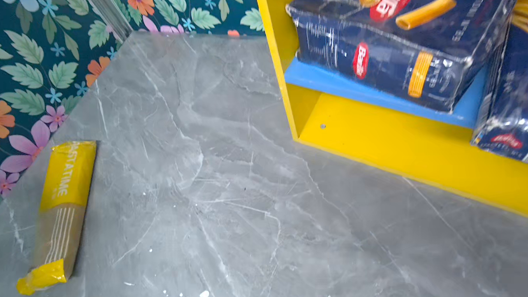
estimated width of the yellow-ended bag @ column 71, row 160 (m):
0.076
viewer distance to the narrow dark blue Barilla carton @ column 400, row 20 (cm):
25.6
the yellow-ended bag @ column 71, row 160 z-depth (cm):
49.2
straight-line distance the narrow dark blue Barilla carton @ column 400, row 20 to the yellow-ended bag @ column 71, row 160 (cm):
58.6
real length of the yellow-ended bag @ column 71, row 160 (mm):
257
